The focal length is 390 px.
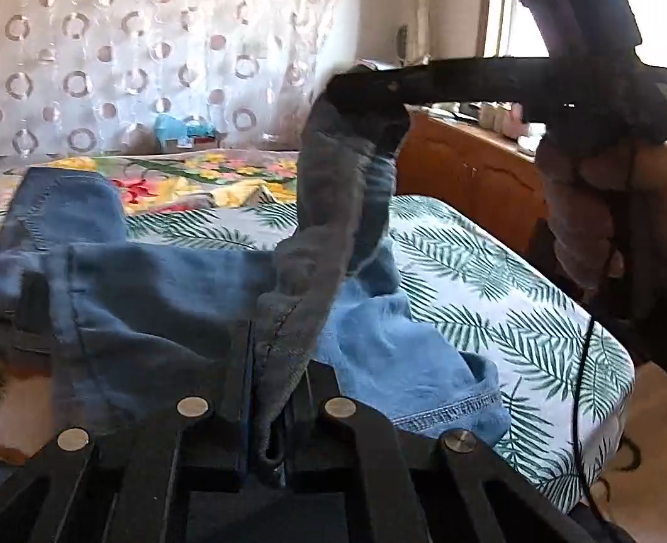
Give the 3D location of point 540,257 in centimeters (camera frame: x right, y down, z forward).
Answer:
(87.6, -3.8, 146.6)

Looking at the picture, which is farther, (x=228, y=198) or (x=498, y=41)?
(x=498, y=41)

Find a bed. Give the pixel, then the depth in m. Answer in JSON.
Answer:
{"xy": [498, 268], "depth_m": 0.518}

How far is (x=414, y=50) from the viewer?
6.643ft

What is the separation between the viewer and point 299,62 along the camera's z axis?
2054 mm

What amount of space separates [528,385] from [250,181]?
45.41 inches

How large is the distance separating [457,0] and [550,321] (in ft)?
7.06

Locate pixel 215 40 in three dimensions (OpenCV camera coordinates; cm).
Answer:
(-60.2, -125.3, 176.7)

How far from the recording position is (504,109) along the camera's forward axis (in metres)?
1.67

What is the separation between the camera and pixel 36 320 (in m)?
0.21

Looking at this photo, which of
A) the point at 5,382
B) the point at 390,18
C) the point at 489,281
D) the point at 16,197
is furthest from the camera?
the point at 390,18

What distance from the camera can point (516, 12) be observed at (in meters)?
1.64

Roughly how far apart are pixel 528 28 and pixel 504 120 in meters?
0.62

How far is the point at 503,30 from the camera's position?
1.73 m

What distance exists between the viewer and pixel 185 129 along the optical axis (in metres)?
1.87

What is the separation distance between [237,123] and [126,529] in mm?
2294

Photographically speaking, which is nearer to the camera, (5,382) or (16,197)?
(5,382)

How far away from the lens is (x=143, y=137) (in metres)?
1.86
